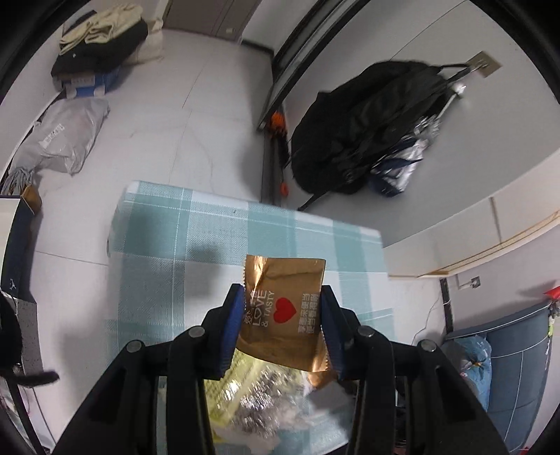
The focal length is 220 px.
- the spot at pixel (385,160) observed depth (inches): 15
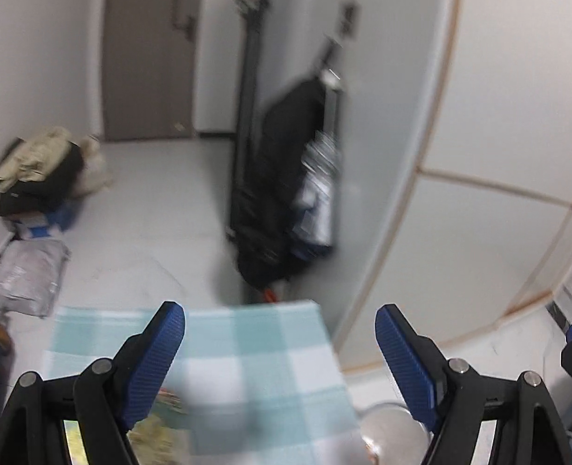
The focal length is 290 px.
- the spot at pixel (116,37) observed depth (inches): 63
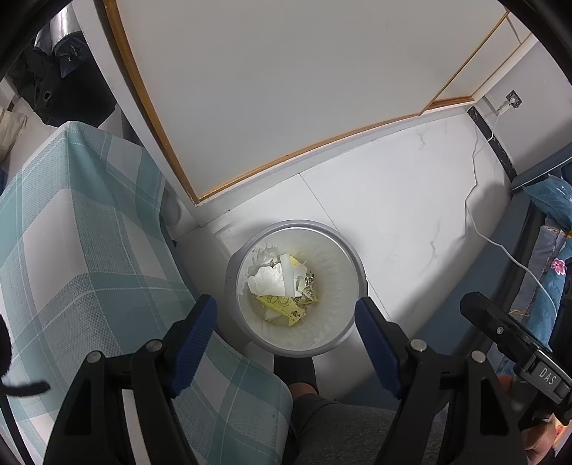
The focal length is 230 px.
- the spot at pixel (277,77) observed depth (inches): 9
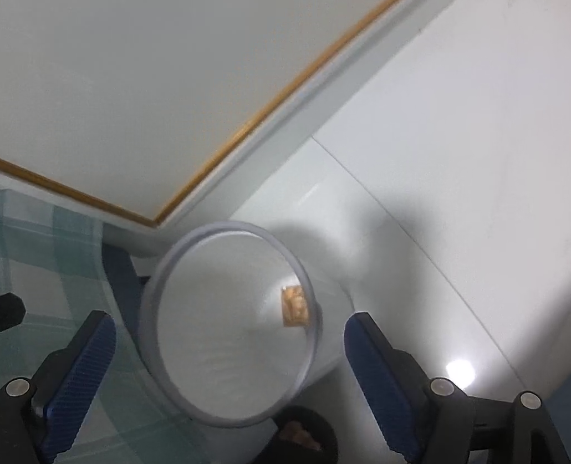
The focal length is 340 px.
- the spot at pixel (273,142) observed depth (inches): 18
